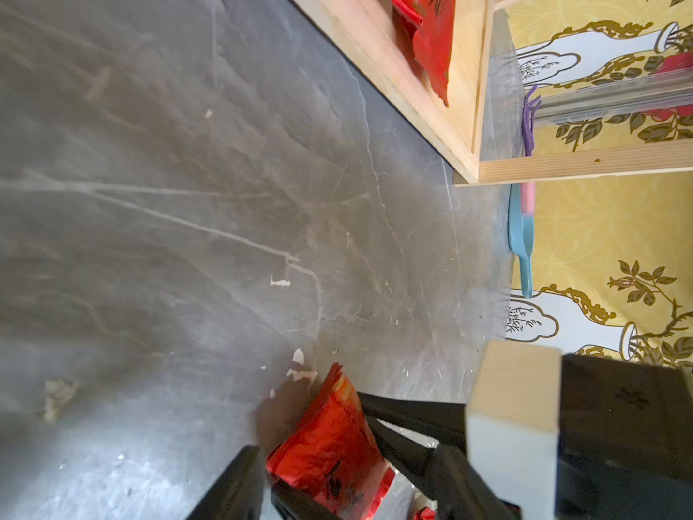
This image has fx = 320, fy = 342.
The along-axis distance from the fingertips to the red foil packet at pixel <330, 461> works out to 3.7cm.
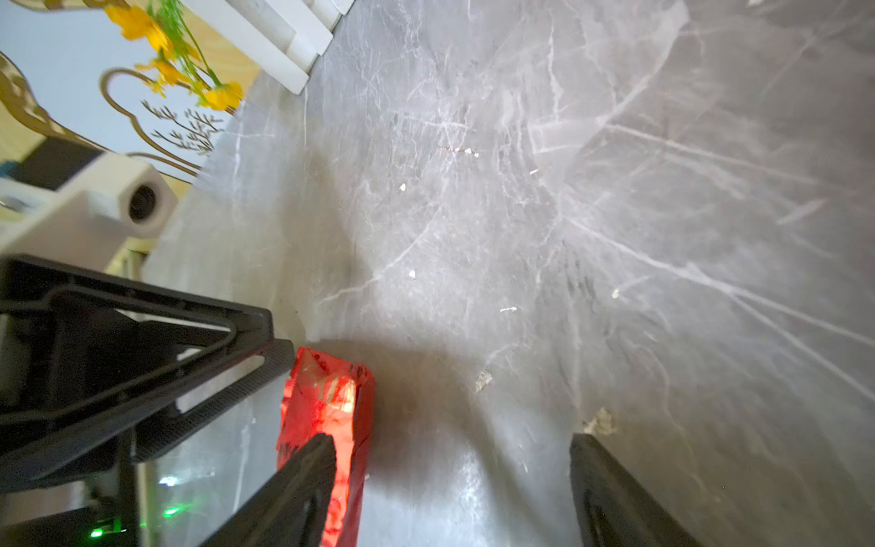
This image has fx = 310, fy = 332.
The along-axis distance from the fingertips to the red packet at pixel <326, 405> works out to 3.0cm.
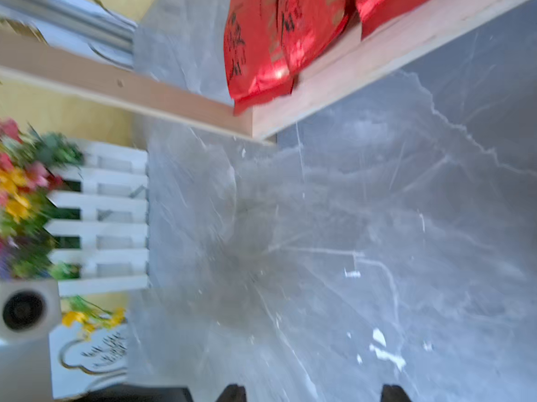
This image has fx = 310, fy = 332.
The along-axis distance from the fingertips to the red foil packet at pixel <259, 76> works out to 17.8cm.
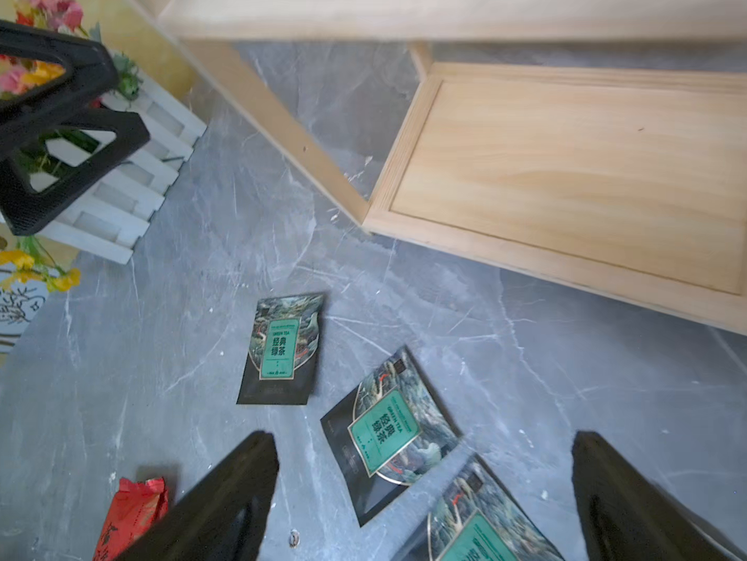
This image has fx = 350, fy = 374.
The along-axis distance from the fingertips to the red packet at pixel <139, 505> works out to 11.4cm.
